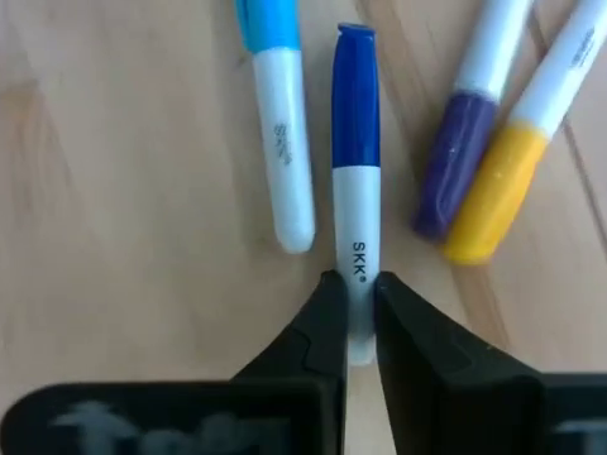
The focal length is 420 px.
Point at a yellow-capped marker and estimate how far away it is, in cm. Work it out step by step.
Location: (495, 200)
Opposite edges: (510, 115), (551, 137)
Size in pixels = √((551 − 510)² + (137 − 115)²) = 47 px
Real size ≈ 1.2 cm
Distance = focal length × real size ÷ size in pixels = 420 × 1.2 ÷ 47 = 10.7 cm
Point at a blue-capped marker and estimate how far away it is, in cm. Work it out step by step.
Location: (357, 114)
Opposite edges: (356, 25), (356, 364)
Size in pixels = 364 − 25 = 339 px
Real size ≈ 8.5 cm
Distance = focal length × real size ÷ size in pixels = 420 × 8.5 ÷ 339 = 10.5 cm
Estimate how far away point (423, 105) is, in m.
0.113
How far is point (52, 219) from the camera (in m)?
0.111
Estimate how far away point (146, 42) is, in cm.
11.1
